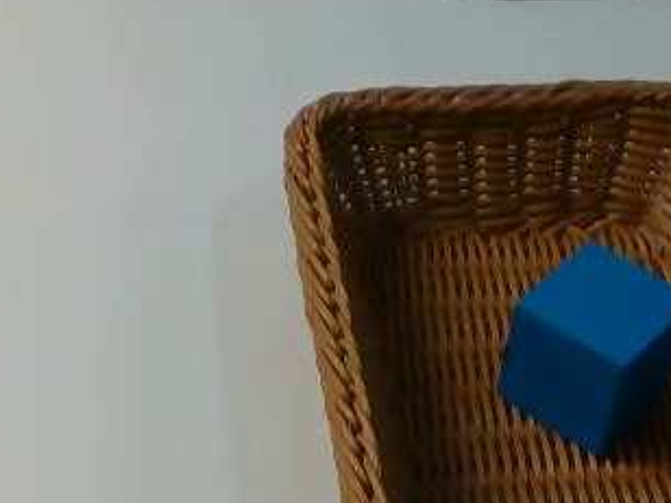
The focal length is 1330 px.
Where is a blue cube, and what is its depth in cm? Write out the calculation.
Location: (595, 338)
Edges: (547, 425), (635, 267)
Apparent size = sqrt((635 - 547)**2 + (425 - 267)**2) = 181 px
Actual size ~ 6.8 cm
Depth = focal length * actual size / apparent size = 1330 * 6.8 / 181 = 50.0 cm
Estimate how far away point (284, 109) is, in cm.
67.2
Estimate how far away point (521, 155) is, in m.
0.59
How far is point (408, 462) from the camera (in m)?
0.51
